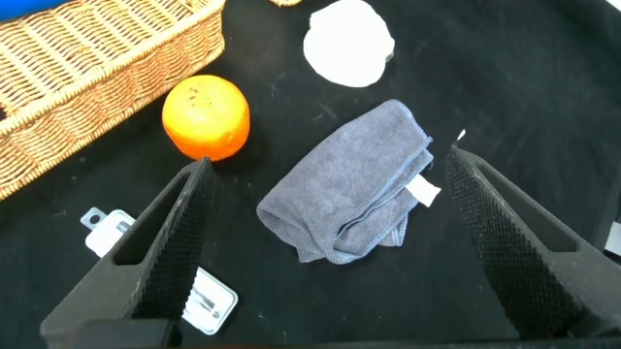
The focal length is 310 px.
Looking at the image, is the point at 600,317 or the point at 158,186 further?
the point at 158,186

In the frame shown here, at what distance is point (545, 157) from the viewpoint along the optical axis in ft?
1.285

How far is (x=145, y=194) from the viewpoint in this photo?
0.887ft

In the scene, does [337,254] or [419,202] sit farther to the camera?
[419,202]

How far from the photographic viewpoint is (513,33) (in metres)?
0.474

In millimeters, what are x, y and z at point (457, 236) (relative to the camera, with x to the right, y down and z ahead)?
(157, 64, 320)

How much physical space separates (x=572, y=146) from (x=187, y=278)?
0.504 metres

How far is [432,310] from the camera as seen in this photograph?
0.933 feet

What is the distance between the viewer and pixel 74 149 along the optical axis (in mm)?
268

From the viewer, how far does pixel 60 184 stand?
0.852 ft

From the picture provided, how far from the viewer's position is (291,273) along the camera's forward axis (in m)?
0.269

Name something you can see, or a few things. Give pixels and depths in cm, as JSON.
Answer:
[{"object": "small white tag", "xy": [423, 190], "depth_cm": 30.6}]

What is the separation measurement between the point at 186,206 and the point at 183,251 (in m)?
0.013

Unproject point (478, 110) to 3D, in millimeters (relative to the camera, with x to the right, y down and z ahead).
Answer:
(222, -81, 396)

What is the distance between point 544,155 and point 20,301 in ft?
1.794

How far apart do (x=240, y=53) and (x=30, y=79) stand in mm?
194

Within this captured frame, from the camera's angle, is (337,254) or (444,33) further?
(444,33)

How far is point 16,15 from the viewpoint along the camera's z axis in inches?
11.61
